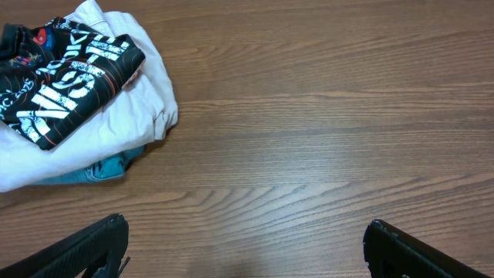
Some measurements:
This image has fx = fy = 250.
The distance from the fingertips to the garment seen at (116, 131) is 0.31 metres.
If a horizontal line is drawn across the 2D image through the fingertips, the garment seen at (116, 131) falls above it.
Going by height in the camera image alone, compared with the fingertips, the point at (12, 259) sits lower.
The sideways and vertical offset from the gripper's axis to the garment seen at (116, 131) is 0.18 metres to the left and 0.07 metres down.
